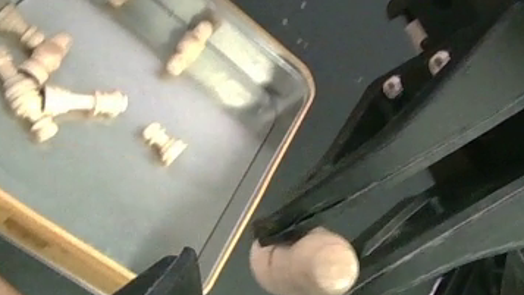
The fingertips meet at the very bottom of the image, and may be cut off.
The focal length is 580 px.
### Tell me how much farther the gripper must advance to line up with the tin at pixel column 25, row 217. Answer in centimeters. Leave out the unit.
14.2

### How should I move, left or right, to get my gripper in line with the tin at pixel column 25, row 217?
left

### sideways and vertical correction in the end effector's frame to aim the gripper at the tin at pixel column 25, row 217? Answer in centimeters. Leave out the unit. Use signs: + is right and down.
[-15.6, 10.0]

